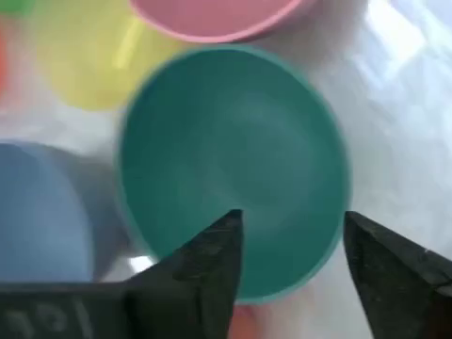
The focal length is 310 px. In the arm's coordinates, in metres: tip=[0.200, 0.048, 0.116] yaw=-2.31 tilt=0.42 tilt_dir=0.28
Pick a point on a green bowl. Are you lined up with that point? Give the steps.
Green bowl: pixel (232, 145)
Going straight down, the gripper lands at: (336, 176)
Gap right in the picture ≈ -0.086 m
Gap up in the picture ≈ 0.019 m
Picture right, in the arm's axes = (cos(yaw), sin(yaw)) = (cos(-2.31), sin(-2.31)) = (-0.674, -0.739)
Picture up, in the arm's axes = (-sin(yaw), cos(yaw)) = (0.739, -0.674)
Move = gap right × picture right + gap up × picture up = -0.086 × (-0.674, -0.739) + 0.019 × (0.739, -0.674) = (0.072, 0.051) m
New position = tip + move = (0.200, 0.048) + (0.072, 0.051) = (0.272, 0.099) m
Length of the move = √(0.072² + 0.051²) = 0.088 m
Lined up (within 0.02 m)? 0.088 ≥ 0.02, so no
